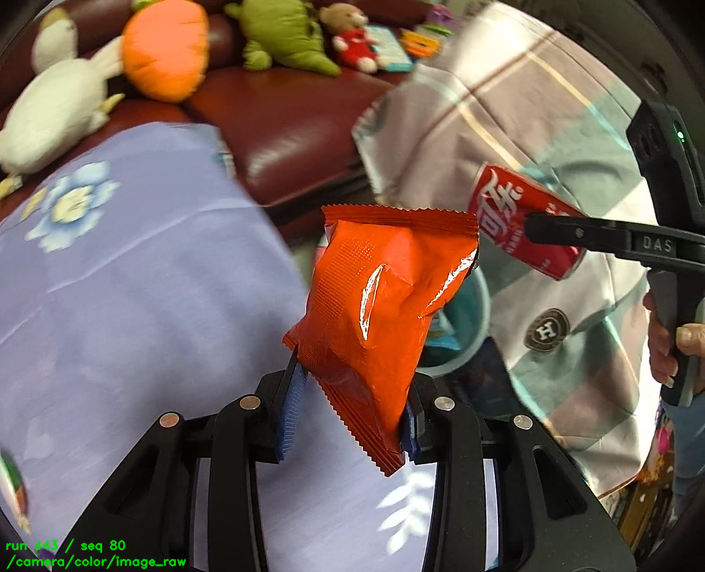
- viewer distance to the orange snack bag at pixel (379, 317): 82 millimetres
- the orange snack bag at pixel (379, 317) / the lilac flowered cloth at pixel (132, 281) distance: 200 millimetres
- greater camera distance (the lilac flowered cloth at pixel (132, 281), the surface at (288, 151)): the surface at (288, 151)
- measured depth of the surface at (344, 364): 85 millimetres
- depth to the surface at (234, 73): 515 millimetres
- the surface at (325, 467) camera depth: 149 millimetres
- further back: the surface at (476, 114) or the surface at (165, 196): the surface at (476, 114)
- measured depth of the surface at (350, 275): 87 millimetres
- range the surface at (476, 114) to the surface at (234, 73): 620 millimetres
